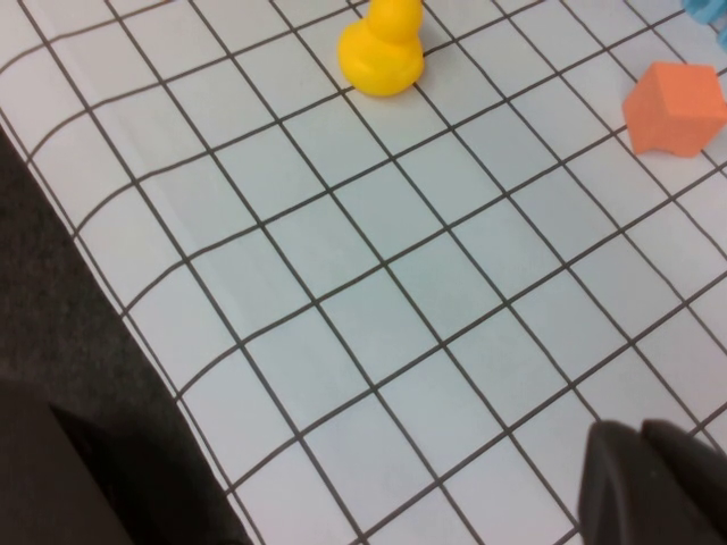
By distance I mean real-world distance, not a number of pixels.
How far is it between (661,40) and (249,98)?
25.5cm

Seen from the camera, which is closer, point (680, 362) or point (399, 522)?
point (399, 522)

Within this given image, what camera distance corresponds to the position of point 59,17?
36.4 centimetres

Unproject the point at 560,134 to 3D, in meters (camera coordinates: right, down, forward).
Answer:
(0.113, -0.080, 0.380)

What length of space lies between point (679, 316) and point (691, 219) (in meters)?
0.06

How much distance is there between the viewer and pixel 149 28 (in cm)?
37.0

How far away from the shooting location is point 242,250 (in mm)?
325

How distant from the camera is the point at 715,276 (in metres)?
0.35

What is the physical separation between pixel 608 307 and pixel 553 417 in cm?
6.6

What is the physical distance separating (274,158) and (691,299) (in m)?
0.22

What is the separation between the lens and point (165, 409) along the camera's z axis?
3.782 feet

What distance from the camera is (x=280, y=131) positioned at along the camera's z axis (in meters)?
0.36

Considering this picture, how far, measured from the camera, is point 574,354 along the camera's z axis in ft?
1.07

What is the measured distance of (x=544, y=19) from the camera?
414 mm

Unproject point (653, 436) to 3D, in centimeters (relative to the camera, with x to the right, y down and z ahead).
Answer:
(4.5, 2.4, 10.5)

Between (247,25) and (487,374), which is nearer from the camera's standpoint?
(487,374)

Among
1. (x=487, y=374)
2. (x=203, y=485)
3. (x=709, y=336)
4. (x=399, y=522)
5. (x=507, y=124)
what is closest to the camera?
(x=399, y=522)

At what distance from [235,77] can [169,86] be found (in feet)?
0.11

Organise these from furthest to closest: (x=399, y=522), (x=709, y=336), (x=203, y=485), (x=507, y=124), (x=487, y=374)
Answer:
1. (x=203, y=485)
2. (x=507, y=124)
3. (x=709, y=336)
4. (x=487, y=374)
5. (x=399, y=522)

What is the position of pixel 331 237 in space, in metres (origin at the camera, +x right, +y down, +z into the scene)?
(-0.011, -0.021, 0.334)

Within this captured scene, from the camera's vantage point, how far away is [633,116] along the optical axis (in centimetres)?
38.1

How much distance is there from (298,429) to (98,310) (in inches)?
39.54

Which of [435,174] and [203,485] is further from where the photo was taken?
[203,485]
